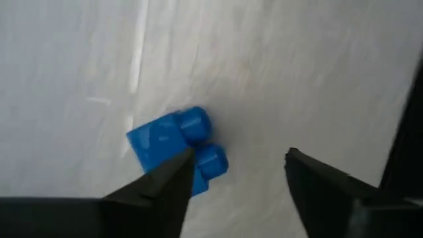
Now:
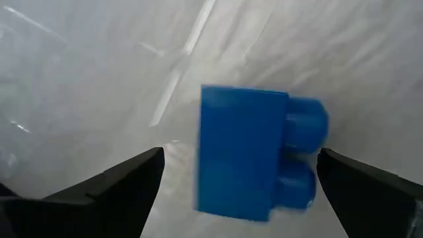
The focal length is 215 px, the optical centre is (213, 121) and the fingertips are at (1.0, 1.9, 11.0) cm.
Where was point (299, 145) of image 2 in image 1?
[197, 137]
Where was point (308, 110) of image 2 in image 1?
[193, 115]
